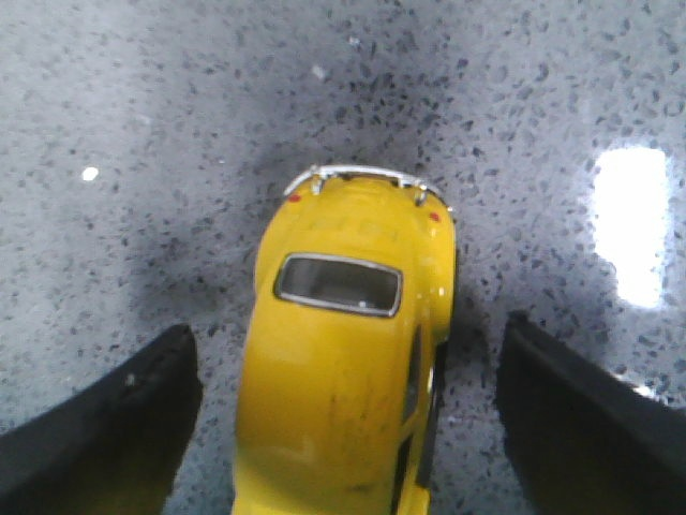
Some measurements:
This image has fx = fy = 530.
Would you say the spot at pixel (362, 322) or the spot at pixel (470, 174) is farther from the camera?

the spot at pixel (470, 174)

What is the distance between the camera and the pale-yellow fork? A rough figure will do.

I don't see any pale-yellow fork in this image.

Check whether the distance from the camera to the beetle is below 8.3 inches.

yes

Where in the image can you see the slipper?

The camera can't see the slipper from here.

